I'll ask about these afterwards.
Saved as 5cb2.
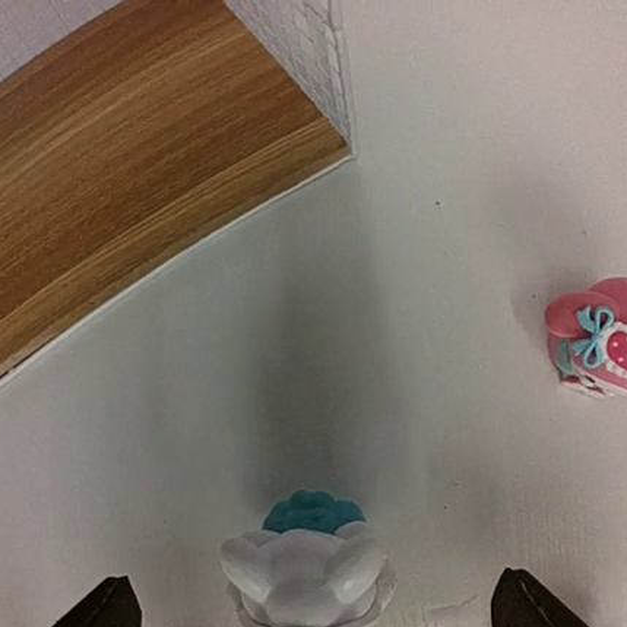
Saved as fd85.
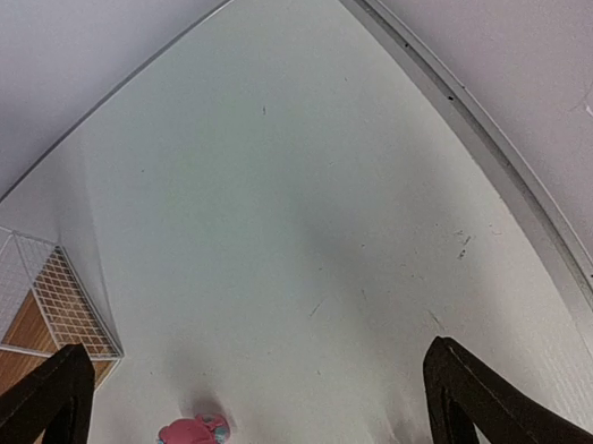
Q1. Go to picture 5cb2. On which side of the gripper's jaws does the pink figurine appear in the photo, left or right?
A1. right

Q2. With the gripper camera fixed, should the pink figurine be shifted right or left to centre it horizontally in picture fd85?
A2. right

